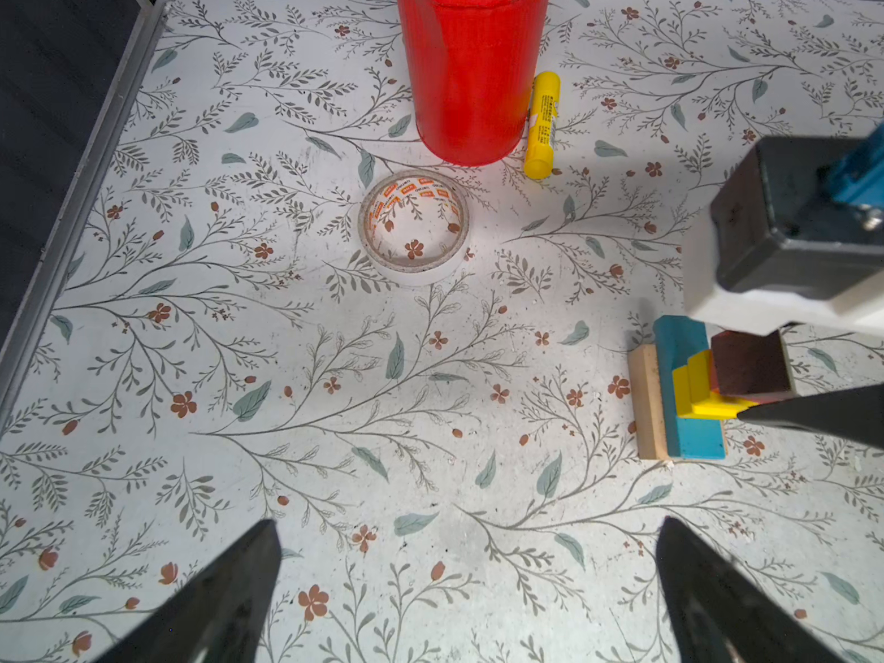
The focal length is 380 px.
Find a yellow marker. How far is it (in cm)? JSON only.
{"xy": [547, 82], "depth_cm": 35.6}
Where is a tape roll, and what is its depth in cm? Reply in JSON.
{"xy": [412, 214], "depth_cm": 34.0}
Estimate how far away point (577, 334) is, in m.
0.310
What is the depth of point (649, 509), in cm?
27.1
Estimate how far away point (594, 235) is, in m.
0.337
